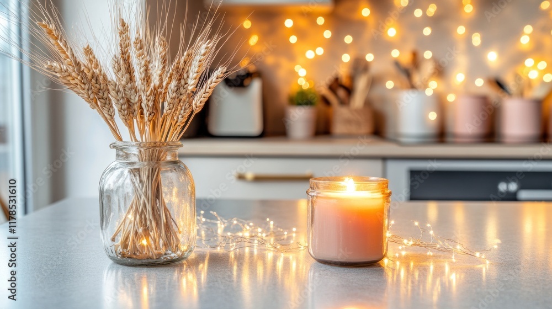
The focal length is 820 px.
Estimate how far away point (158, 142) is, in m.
0.968
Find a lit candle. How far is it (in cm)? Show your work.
Pixel: (348, 220)
Edge pixels: (344, 264), (352, 177)
Apparent size = √((352 - 344)² + (264 - 177)²) = 87 px
Physical size ≈ 10.4 cm
Depth = focal length × physical size / apparent size = 820 × 10.4 / 87 = 98.0 cm
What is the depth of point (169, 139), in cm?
98.6
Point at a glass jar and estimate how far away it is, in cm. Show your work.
Pixel: (148, 204)
Edge pixels: (146, 143), (149, 265)
Apparent size = √((149 - 146)² + (265 - 143)²) = 122 px
Physical size ≈ 14.5 cm
Depth = focal length × physical size / apparent size = 820 × 14.5 / 122 = 97.5 cm
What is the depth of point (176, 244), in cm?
97.7
